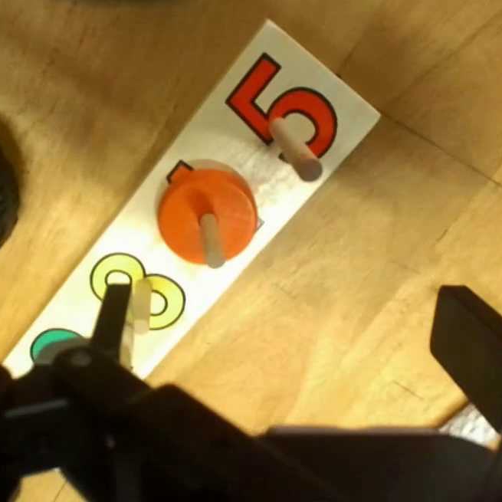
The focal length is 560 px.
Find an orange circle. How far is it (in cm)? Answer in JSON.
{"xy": [206, 190], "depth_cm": 20.9}
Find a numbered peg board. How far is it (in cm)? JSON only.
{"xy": [274, 85], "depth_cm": 20.5}
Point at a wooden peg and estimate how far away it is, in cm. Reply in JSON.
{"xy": [295, 150], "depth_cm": 17.7}
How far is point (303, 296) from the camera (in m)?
0.24
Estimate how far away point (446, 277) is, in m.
0.24
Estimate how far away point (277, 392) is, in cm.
26.4
